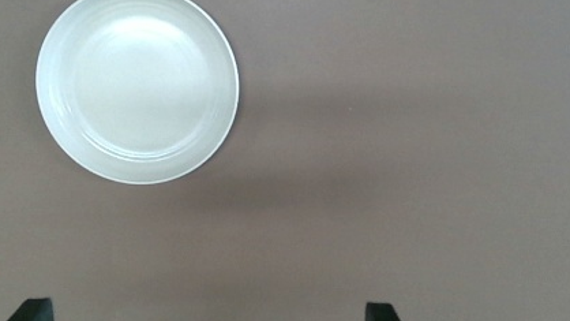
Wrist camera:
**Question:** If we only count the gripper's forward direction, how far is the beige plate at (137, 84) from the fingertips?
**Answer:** About 0.384 m, forward only.

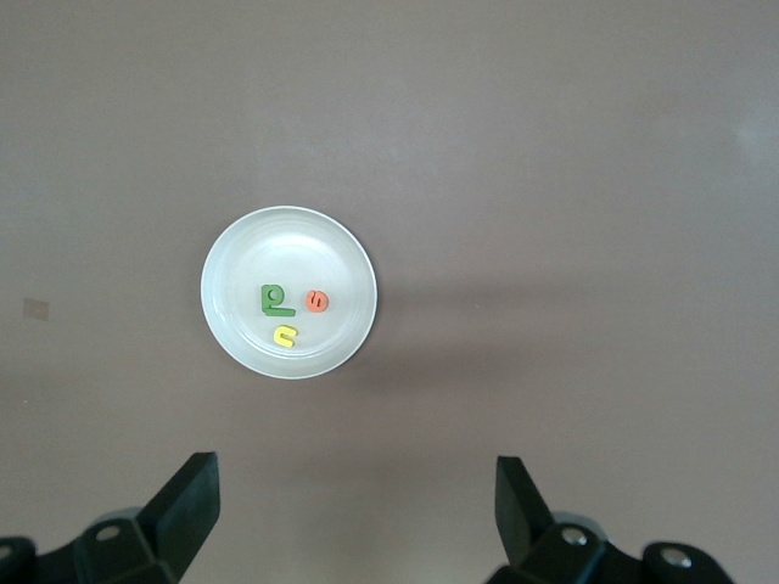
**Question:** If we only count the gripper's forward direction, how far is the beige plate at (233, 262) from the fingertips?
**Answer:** About 0.389 m, forward only.

